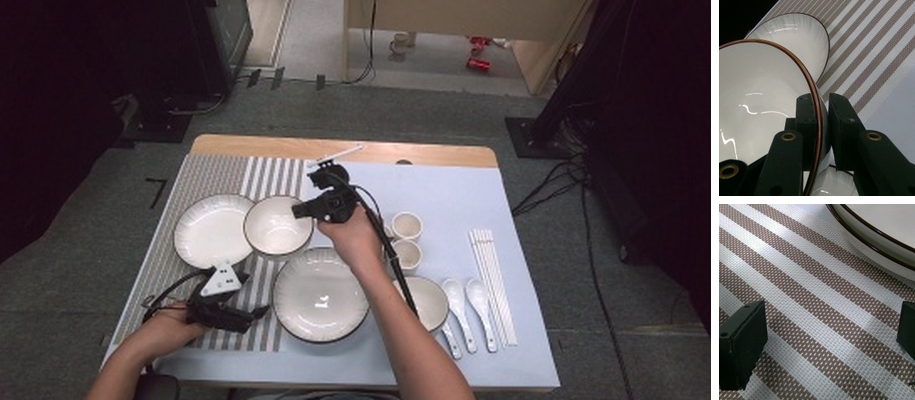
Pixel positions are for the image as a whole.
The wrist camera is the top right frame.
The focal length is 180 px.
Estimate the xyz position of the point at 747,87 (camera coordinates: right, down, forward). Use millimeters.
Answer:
(-68, -10, 169)

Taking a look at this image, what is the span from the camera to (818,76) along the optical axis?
0.826 ft

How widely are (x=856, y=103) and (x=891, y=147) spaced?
0.18 m

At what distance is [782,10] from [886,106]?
0.28m

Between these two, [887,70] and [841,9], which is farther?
[841,9]

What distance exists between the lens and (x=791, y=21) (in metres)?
0.31

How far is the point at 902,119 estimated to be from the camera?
21.6cm

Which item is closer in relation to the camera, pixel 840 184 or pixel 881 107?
pixel 840 184

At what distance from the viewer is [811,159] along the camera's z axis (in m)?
0.07

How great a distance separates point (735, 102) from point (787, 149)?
132 mm

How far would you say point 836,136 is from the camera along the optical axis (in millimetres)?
82

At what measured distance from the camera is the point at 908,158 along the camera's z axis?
200mm

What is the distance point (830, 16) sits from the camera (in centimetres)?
31.1

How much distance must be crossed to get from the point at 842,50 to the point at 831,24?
0.191 feet

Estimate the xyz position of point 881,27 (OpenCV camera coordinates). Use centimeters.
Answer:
(9.6, -10.5, 27.0)

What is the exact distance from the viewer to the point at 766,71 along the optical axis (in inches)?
6.18

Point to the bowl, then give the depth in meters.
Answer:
[726,118], 0.175 meters

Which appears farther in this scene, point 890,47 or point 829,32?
point 829,32
